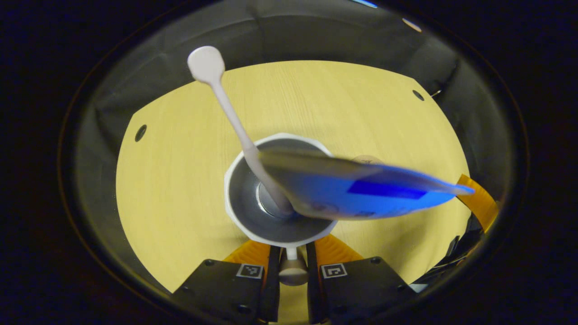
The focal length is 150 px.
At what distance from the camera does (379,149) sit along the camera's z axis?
0.217 meters

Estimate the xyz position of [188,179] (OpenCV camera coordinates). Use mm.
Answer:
(-165, 27, 193)

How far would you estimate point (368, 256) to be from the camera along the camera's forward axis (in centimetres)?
16.5

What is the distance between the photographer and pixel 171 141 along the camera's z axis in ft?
0.690

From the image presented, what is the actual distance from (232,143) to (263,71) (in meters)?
0.209

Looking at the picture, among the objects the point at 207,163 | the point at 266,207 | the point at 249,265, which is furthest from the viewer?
the point at 207,163

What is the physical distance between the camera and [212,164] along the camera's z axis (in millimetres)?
201

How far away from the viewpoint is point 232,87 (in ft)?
0.803

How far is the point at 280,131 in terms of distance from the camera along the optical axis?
217mm

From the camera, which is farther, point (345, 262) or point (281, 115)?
point (281, 115)

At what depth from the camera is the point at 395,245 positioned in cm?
16.9

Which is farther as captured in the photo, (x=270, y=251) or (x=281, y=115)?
(x=281, y=115)

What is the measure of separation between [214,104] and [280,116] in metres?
0.139

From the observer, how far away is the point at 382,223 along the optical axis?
0.180m

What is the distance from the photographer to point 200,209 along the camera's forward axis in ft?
0.595

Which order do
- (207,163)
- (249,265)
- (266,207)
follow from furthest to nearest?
(207,163) > (266,207) > (249,265)

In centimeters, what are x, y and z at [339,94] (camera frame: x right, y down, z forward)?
(10.1, -16.0, 24.5)

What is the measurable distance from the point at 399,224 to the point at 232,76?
19.02 inches

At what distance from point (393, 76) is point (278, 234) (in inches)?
22.00

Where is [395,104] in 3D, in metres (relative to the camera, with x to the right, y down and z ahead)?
(0.258, -0.167, 0.251)

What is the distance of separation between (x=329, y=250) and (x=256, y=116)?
0.229 metres

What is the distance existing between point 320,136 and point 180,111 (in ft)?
0.983

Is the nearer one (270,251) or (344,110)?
(270,251)
